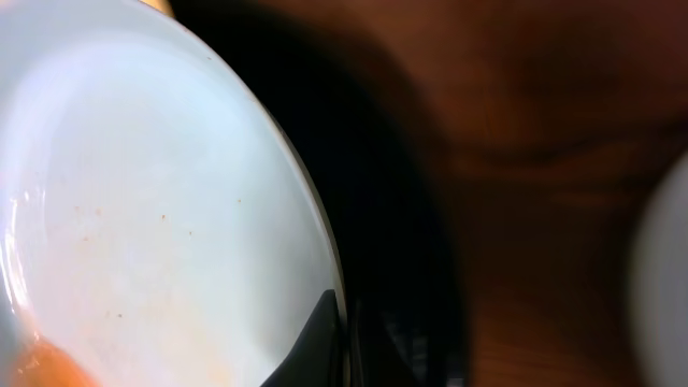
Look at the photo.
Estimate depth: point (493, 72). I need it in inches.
About 6.6 inches
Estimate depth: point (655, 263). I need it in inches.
About 5.7 inches
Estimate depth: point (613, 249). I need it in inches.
About 5.9 inches
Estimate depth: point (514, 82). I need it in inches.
About 6.5 inches
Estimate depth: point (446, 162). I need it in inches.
About 6.5 inches
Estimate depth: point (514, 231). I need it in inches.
About 6.1 inches
